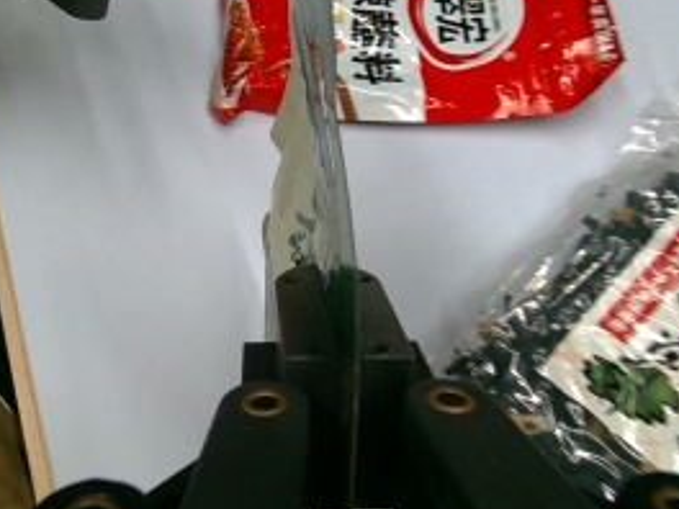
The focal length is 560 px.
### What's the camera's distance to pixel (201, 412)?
24.6 cm

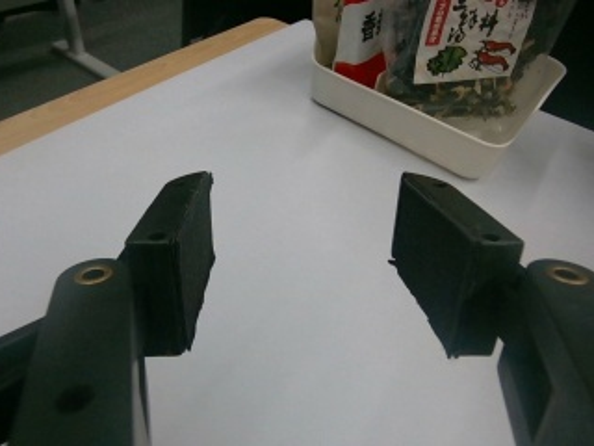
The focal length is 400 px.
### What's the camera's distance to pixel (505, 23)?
38.7 cm

